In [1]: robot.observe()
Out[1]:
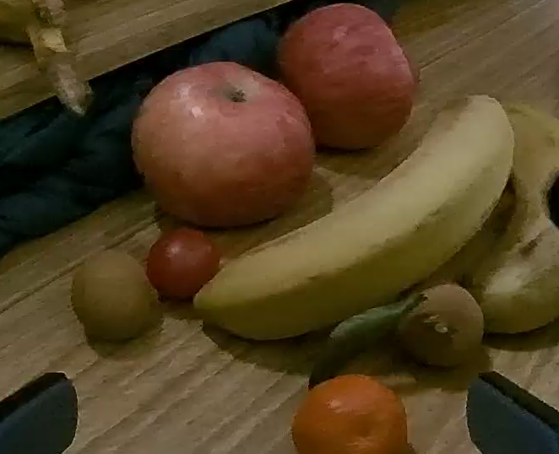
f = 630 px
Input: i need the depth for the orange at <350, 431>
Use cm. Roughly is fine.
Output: 15 centimeters
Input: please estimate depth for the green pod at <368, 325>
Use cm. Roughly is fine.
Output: 18 centimeters
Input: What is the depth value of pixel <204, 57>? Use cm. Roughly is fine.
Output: 27 centimeters
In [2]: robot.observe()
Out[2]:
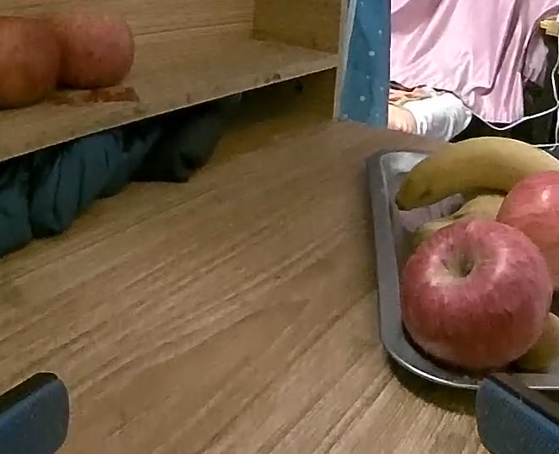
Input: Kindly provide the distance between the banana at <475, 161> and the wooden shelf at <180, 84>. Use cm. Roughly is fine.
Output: 22 centimeters
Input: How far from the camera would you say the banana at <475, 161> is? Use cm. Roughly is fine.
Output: 38 centimeters
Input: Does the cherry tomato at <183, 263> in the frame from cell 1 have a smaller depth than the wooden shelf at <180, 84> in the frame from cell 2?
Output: yes
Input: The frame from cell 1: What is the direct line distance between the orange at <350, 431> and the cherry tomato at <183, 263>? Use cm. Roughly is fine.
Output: 8 centimeters
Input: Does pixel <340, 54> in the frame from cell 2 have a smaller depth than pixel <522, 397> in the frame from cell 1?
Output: no
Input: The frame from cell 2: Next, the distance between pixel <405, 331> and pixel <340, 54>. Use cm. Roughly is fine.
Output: 40 centimeters
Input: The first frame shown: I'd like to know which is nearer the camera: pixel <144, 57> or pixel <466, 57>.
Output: pixel <144, 57>
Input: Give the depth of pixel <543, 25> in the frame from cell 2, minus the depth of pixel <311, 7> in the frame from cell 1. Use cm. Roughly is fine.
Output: 170 centimeters
